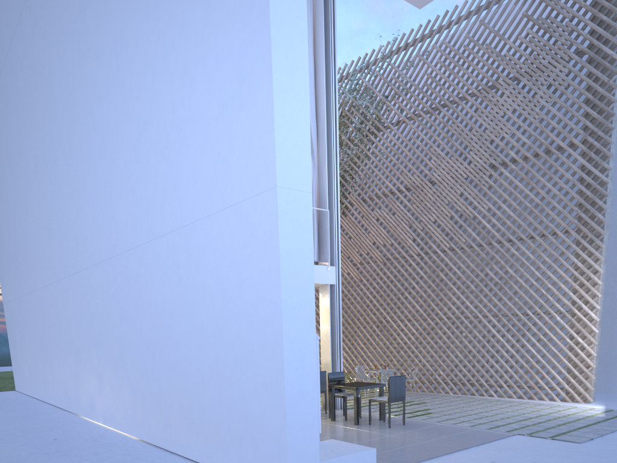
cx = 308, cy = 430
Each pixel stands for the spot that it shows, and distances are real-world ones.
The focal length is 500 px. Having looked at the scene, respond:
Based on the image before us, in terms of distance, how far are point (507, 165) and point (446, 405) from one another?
2.60m

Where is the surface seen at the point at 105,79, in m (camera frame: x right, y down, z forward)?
(-1.38, -2.39, 3.37)

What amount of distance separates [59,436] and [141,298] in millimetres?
1490

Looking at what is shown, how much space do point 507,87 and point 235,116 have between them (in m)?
4.16

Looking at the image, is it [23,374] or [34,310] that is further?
[23,374]

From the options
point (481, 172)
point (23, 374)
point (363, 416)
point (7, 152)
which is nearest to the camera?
point (363, 416)

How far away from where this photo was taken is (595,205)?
469 cm

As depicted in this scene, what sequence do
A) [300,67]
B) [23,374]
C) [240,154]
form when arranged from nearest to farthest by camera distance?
[300,67], [240,154], [23,374]

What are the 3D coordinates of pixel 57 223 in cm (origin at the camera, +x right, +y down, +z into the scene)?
(-243, -200, 480)

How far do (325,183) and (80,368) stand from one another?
9.68 ft

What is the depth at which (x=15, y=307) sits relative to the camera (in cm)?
716

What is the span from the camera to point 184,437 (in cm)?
321

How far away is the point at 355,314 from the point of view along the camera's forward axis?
6908 mm

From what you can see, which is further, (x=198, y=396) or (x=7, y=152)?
(x=7, y=152)

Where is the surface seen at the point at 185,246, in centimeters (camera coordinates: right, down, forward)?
(-69, -104, 281)

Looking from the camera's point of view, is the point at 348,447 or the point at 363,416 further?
the point at 363,416

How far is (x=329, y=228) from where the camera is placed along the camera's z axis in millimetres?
4628

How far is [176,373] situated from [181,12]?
1.87 m

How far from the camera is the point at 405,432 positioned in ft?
12.4

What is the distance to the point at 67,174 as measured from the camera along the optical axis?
4338 mm

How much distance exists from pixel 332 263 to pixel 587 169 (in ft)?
8.37

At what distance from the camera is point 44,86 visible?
4491mm

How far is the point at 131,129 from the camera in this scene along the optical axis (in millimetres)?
3151
